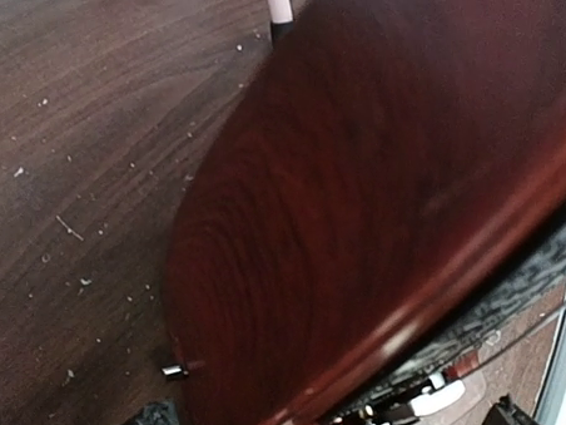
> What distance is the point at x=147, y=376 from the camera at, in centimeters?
15.5 centimeters
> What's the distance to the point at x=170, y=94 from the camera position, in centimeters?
23.2 centimeters
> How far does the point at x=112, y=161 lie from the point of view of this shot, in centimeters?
20.1 centimeters
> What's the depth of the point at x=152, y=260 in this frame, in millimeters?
180 millimeters
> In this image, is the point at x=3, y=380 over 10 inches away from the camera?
no
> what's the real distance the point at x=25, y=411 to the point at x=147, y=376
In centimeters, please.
5.4 centimeters
